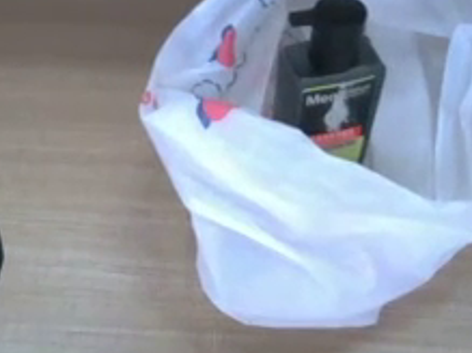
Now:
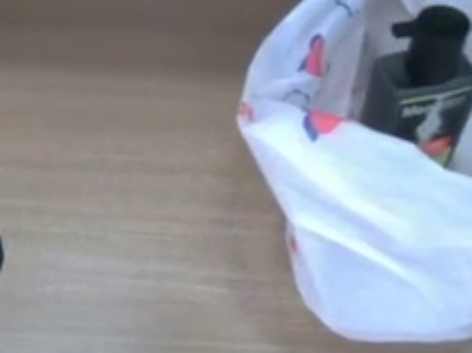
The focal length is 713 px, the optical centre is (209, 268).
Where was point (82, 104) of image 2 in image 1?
[11, 96]
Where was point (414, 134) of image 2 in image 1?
[321, 123]
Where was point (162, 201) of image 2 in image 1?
[82, 191]
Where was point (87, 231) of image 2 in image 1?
[5, 220]
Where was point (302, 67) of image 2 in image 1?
[214, 58]
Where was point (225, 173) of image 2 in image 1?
[146, 163]
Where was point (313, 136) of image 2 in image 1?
[206, 124]
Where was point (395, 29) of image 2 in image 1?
[292, 17]
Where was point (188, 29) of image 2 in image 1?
[121, 22]
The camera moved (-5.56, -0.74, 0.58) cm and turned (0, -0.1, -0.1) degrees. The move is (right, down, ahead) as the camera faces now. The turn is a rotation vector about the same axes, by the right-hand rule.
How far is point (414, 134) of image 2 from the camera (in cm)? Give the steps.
In image 1: (321, 123)
Lens distortion: small
With the camera's turn undone = (321, 123) rotated by (0, 0.1, 0.1) degrees = (323, 123)
Disparity in x = 323 − 414 = -91 px
Pixels from centre = 323 − 209 = 114 px
Depth = (focal length × move right − pixels from centre × move ahead) ÷ disparity = (713 × (-5.56) − 114 × 0.58) ÷ (-91) = (-3964.28 − 66.12) ÷ (-91) = -4030.4 ÷ (-91) = 44.3 cm
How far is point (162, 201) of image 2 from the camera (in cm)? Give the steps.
In image 1: (82, 191)
Lens distortion: small
With the camera's turn undone = (82, 191) rotated by (0, 0.1, 0.1) degrees = (83, 191)
Disparity in x = 83 − 162 = -79 px
Pixels from centre = 83 − 209 = -126 px
Depth = (focal length × move right − pixels from centre × move ahead) ÷ disparity = (713 × (-5.56) − (-126) × 0.58) ÷ (-79) = (-3964.28 − (-73.08)) ÷ (-79) = -3891.2 ÷ (-79) = 49.3 cm
